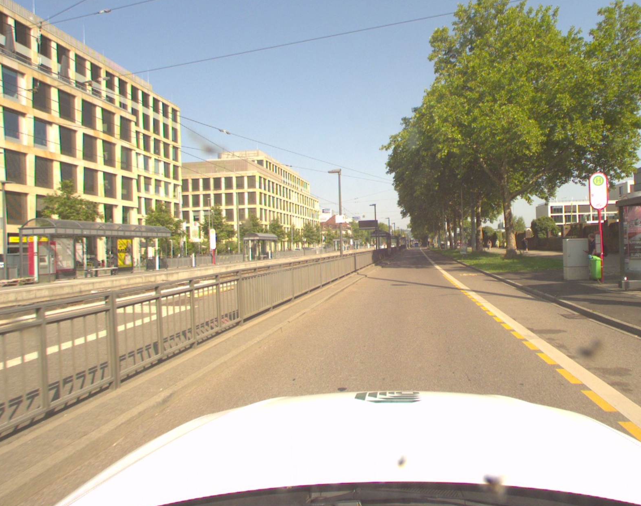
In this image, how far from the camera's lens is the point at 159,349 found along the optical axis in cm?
578

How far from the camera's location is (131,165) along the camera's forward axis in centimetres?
5491

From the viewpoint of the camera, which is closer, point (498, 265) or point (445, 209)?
point (498, 265)

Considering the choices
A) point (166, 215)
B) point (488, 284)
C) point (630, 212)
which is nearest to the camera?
point (630, 212)

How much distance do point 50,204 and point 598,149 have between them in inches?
1714

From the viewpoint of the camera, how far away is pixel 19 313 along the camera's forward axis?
46.9 ft

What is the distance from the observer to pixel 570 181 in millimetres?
28897

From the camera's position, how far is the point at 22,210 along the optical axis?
41501mm

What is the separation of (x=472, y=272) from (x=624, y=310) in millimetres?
12779

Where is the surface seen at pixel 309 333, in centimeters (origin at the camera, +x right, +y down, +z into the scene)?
(-13, 140, 708)

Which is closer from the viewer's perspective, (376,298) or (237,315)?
(237,315)

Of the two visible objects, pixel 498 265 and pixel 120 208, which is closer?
pixel 498 265

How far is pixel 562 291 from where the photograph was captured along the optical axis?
10.7 m

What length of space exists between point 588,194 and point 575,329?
718 cm

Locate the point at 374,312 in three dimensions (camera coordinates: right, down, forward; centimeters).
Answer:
(132, 137, 912)

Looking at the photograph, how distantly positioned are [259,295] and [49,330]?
11.5 feet

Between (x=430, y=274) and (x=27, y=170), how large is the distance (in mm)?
40161

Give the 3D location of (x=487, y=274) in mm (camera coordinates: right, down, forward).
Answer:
(8204, 1019, 18109)

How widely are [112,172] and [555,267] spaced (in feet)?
165

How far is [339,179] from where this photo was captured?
17155mm

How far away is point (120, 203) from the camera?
52806 millimetres

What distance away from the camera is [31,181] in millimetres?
42021

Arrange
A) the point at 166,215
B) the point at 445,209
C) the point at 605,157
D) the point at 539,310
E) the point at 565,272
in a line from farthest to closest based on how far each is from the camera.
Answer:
the point at 445,209 > the point at 166,215 > the point at 605,157 > the point at 565,272 > the point at 539,310
